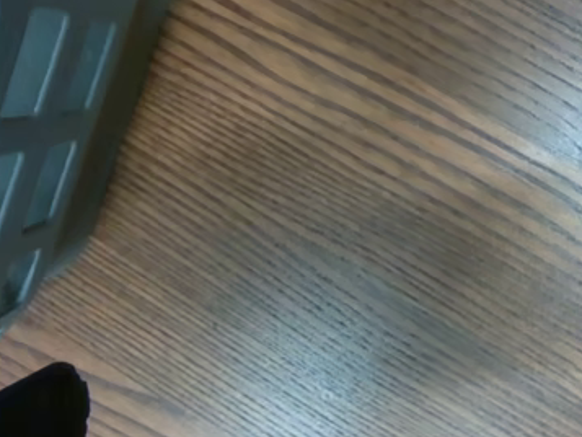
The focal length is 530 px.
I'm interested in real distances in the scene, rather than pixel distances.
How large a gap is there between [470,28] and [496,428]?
0.14 meters

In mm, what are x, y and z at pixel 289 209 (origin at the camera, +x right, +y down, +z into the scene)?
(0, -3, 199)

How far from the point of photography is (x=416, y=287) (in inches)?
7.46

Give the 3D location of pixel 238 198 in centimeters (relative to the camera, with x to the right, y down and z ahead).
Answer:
(-1.9, -0.8, 20.4)

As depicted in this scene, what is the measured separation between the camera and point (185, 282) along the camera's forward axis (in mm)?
218

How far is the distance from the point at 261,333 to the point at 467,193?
0.315ft

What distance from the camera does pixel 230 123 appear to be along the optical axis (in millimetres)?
199

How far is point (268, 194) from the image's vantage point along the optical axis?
0.20 meters

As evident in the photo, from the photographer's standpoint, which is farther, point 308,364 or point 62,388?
point 308,364

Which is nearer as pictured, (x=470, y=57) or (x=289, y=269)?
(x=470, y=57)

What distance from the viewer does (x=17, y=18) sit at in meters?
0.12

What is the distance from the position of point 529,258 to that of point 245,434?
0.441ft

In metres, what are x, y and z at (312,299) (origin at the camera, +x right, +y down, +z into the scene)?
(0.009, 0.031, 0.203)

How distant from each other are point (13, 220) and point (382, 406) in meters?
0.14

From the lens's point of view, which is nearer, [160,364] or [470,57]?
[470,57]

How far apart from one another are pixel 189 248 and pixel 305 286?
0.05 meters

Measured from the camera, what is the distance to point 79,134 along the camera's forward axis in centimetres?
17.2

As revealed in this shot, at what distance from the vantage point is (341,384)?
0.676 ft

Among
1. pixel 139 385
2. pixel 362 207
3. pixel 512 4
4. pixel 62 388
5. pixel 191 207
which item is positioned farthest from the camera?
pixel 139 385

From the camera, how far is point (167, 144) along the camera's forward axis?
20.9 centimetres

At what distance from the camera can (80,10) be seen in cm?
14.1

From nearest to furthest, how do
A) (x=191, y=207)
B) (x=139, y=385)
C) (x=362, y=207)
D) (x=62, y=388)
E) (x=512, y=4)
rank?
(x=62, y=388), (x=512, y=4), (x=362, y=207), (x=191, y=207), (x=139, y=385)

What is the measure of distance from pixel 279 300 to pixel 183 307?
1.60 inches
